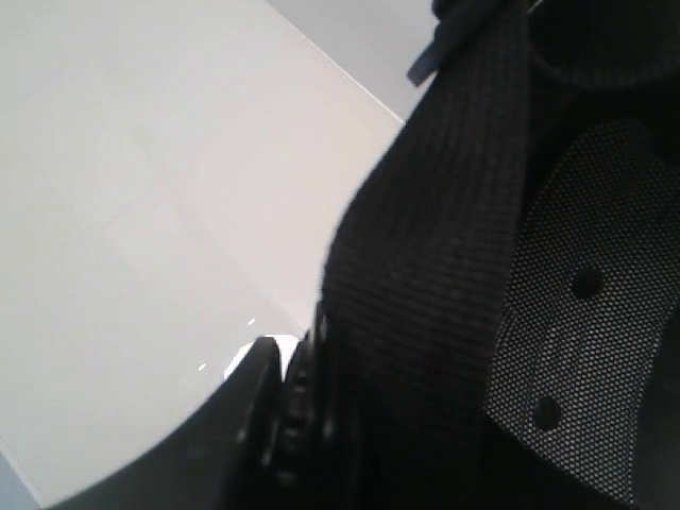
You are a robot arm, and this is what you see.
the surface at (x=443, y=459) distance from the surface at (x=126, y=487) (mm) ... 41
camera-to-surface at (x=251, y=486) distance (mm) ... 76
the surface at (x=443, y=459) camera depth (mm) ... 72
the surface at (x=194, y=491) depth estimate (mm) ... 62
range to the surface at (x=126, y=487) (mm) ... 64
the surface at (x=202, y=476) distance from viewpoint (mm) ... 66
